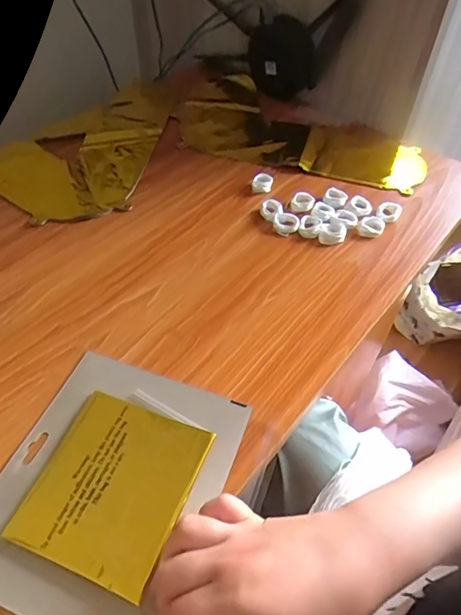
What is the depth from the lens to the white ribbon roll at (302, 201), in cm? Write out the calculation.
Opposite edges: (290, 202), (315, 202)
Real size parallel to the image plane ≈ 3.1 cm
Size in the image = 315 - 290 = 25 px
Focal length ≈ 450 px
Distance from the camera = focal length · real size / size in the image = 450 · 3.1 / 25 = 55.8 cm
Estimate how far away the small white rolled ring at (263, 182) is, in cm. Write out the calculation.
Opposite edges: (251, 183), (272, 183)
Real size parallel to the image plane ≈ 2.8 cm
Size in the image = 272 - 251 = 21 px
Distance from the camera = focal length · real size / size in the image = 450 · 2.8 / 21 = 60.0 cm
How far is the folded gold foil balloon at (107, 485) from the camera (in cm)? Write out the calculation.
Opposite edges: (149, 410), (68, 569)
Real size parallel to the image plane ≈ 13.4 cm
Size in the image = √((149 - 68)² + (569 - 410)²) = 178 px
Distance from the camera = focal length · real size / size in the image = 450 · 13.4 / 178 = 33.9 cm
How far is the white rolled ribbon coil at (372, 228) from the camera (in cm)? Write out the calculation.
Opposite edges: (356, 227), (385, 226)
Real size parallel to the image plane ≈ 3.5 cm
Size in the image = √((385 - 356)² + (227 - 226)²) = 29 px
Distance from the camera = focal length · real size / size in the image = 450 · 3.5 / 29 = 54.3 cm
